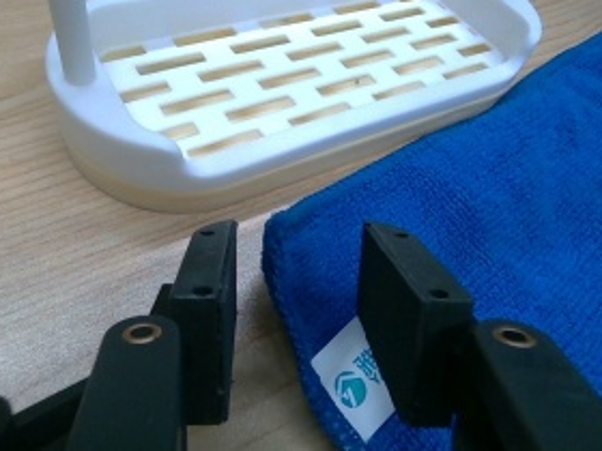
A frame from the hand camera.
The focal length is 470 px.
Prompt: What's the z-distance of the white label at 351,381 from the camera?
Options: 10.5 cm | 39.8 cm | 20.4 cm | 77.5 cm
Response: 10.5 cm

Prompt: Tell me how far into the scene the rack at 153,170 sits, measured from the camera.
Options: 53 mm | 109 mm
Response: 109 mm

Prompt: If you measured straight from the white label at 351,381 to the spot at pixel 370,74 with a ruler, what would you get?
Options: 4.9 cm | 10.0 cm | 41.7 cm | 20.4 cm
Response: 10.0 cm

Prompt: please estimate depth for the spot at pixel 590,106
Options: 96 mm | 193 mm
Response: 193 mm

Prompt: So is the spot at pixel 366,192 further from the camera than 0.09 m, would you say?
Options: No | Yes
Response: Yes

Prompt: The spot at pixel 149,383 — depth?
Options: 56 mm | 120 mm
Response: 56 mm

